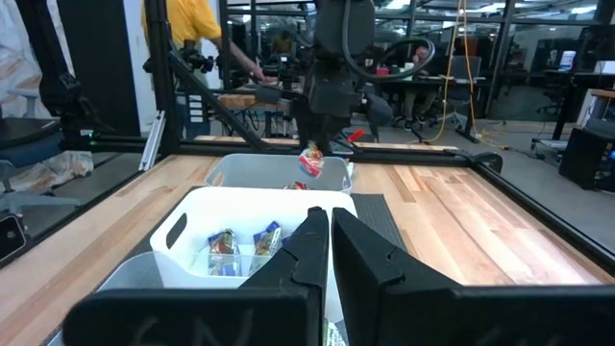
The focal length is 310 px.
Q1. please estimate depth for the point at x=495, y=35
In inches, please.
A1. 155.0 inches

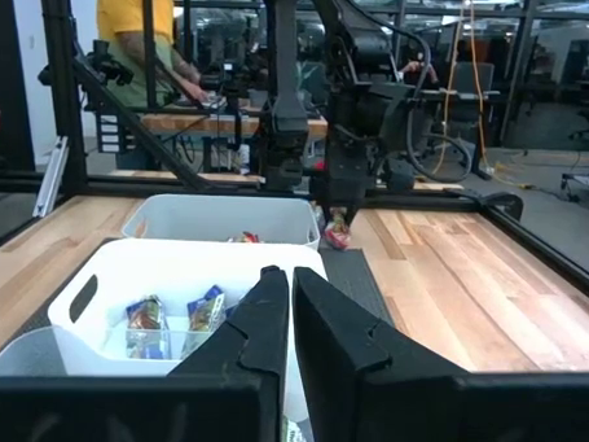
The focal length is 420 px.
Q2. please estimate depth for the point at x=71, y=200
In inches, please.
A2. 27.8 inches

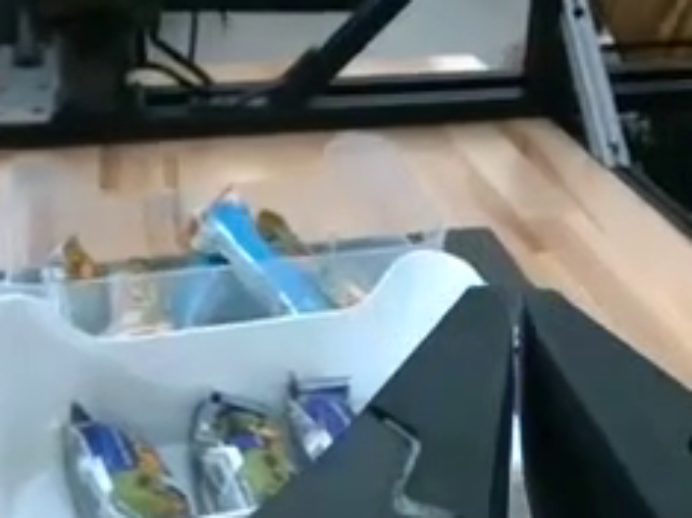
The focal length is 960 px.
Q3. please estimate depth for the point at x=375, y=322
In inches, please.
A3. 16.5 inches

